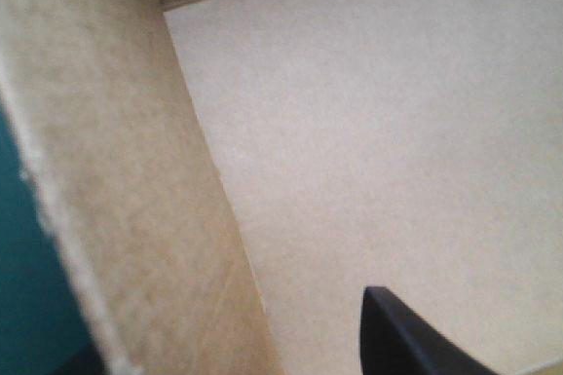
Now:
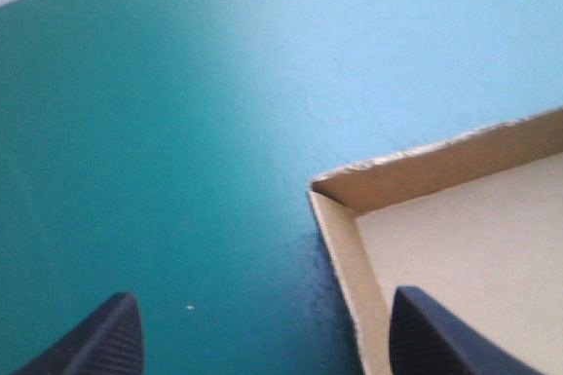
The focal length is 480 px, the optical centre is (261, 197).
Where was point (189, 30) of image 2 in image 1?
out of view
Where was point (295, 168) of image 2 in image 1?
out of view
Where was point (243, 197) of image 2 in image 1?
out of view
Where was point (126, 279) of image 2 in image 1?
out of view
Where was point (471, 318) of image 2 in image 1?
[507, 214]
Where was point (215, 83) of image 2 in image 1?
out of view
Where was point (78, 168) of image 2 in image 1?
out of view
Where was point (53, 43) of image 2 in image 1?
out of view
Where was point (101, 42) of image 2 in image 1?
out of view
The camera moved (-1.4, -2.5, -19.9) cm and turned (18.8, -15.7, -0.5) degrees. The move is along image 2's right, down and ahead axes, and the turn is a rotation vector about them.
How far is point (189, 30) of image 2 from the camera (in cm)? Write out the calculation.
In image 1: out of view, so can't triangulate
Depth by eye ≈ 44.4 cm
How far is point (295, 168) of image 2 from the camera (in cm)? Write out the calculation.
In image 1: out of view, so can't triangulate
Depth by eye ≈ 39.4 cm
